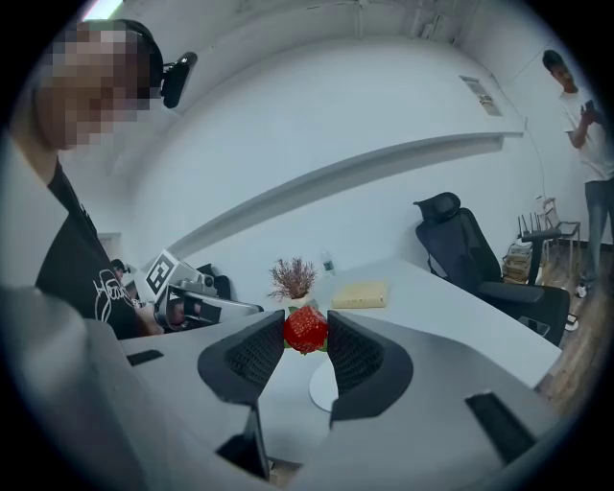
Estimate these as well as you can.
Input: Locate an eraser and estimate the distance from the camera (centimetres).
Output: The camera can't see the eraser from here.
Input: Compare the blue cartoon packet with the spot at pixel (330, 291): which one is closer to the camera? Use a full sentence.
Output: There isn't a blue cartoon packet in this view.
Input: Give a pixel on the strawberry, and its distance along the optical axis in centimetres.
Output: (304, 332), 10 centimeters
